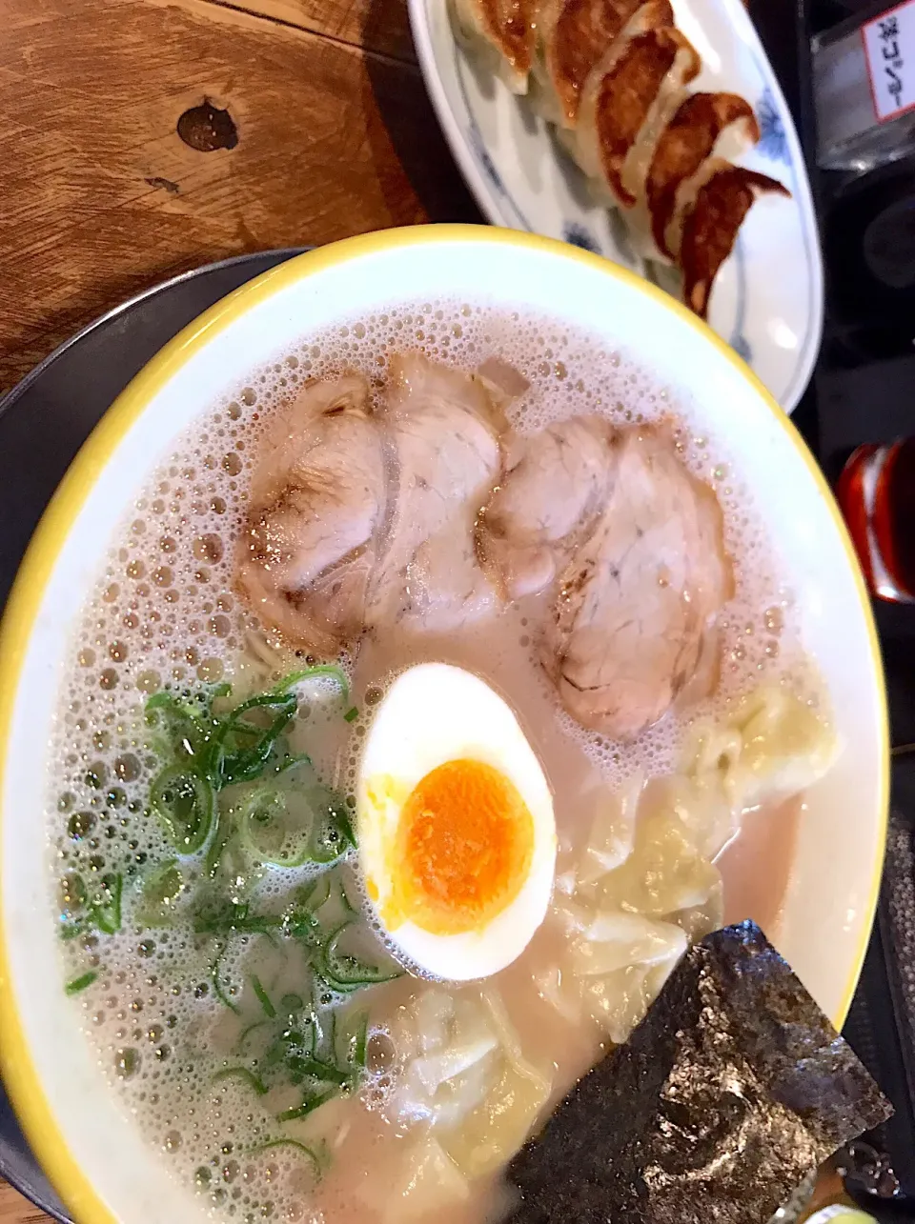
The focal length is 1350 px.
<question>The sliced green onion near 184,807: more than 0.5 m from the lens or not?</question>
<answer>no</answer>
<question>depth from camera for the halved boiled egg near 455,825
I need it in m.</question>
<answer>0.263 m</answer>
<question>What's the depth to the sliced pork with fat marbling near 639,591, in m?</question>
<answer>0.275 m</answer>
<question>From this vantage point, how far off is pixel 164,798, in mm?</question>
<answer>231 mm</answer>
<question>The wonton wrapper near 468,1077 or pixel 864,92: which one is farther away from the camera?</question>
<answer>pixel 864,92</answer>
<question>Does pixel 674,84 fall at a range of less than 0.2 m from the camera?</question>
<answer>no</answer>
